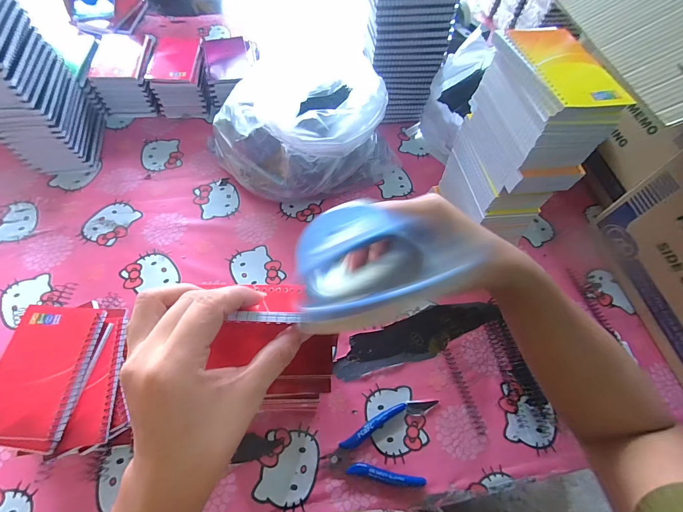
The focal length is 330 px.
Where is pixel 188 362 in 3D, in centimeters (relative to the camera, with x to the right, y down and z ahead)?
(-7.7, 5.4, 16.5)

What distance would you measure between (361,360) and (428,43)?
53.3 centimetres

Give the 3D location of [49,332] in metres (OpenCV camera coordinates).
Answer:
(-0.326, 0.086, 0.365)

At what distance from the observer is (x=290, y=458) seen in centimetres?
39.7

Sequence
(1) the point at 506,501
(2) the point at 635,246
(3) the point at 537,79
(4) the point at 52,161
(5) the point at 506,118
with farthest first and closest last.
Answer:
(1) the point at 506,501
(4) the point at 52,161
(2) the point at 635,246
(5) the point at 506,118
(3) the point at 537,79

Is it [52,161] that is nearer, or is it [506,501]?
[52,161]

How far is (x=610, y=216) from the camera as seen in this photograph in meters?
0.539

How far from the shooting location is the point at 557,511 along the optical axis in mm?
1070

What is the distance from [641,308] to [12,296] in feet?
3.076

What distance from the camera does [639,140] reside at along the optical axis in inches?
21.46

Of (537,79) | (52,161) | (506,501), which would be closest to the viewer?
(537,79)

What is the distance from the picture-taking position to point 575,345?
263 mm

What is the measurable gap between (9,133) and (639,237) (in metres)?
0.979

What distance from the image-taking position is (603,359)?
0.254 m

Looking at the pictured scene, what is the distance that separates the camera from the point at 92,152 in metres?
0.586

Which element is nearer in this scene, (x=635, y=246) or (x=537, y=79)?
(x=537, y=79)

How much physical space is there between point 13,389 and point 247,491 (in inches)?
10.68

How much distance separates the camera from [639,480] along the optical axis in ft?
0.828

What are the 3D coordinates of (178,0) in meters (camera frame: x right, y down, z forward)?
(-0.435, -0.683, 0.872)

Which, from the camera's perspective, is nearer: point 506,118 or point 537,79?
point 537,79

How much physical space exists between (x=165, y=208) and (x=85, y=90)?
0.907 feet

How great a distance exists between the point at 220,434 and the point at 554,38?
0.475 metres

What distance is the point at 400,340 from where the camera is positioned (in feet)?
1.555
